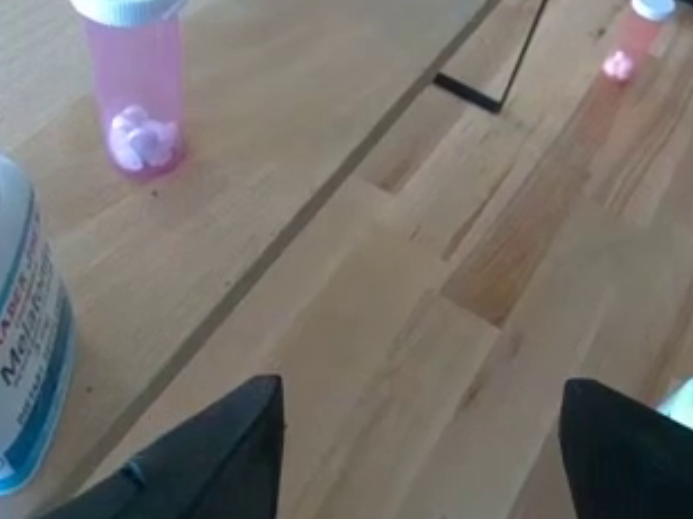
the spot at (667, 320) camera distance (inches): 16
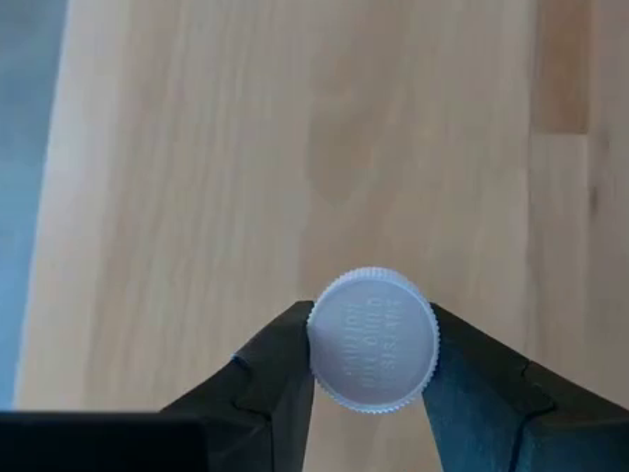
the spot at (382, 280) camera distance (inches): 4
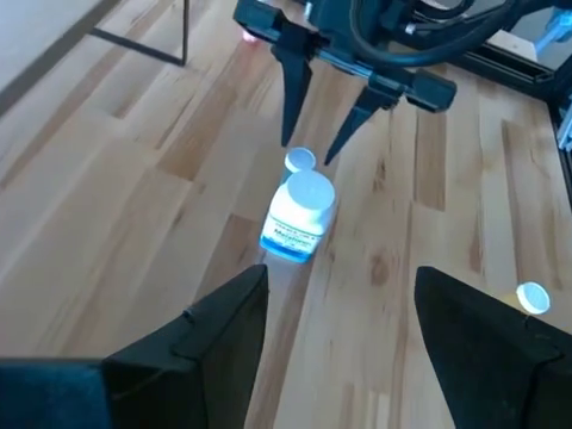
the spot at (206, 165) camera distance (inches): 15
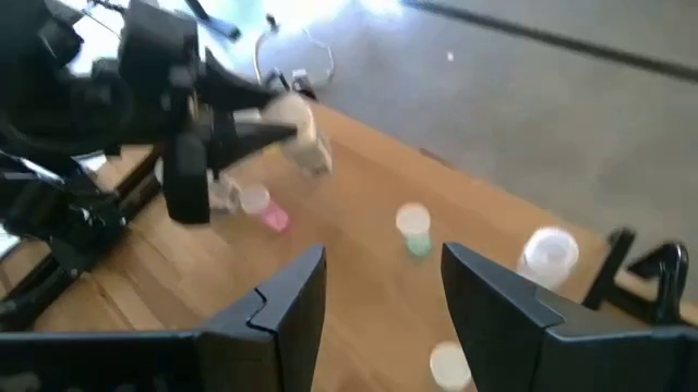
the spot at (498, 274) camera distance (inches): 3
